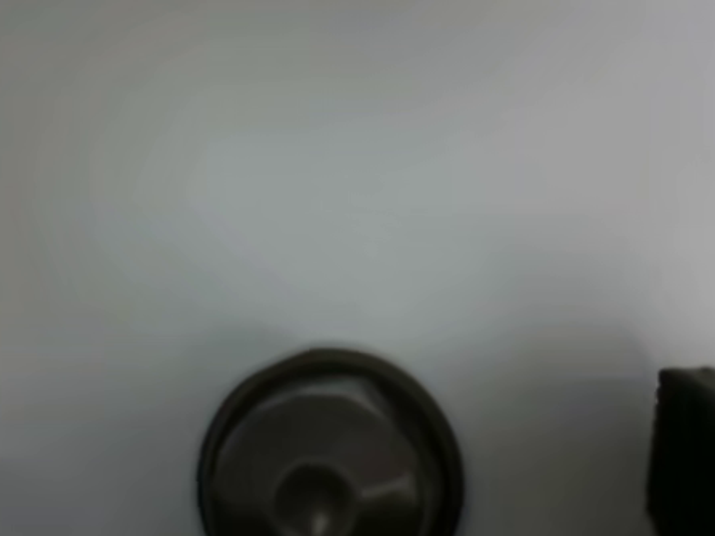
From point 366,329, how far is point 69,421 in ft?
0.141

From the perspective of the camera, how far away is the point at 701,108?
134mm

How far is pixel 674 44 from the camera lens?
0.445 feet

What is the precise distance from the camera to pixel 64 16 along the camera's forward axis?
139mm

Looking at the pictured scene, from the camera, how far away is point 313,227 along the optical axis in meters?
0.134

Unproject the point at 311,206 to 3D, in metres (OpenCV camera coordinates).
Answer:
(-0.006, -0.009, 0.134)

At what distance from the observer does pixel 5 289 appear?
13.4 cm

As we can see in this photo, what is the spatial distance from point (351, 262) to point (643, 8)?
2.08 inches

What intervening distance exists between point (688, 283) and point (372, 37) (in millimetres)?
54

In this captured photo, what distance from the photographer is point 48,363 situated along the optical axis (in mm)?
133

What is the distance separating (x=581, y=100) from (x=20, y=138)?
3.10 inches

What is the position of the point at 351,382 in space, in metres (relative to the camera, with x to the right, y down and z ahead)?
(-0.001, 0.015, 0.129)

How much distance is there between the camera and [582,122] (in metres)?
0.135

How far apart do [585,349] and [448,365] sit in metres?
0.018

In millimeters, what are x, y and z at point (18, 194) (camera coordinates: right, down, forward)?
(-48, -10, 135)

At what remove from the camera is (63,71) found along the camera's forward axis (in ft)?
0.451

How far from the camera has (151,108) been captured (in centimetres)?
13.7
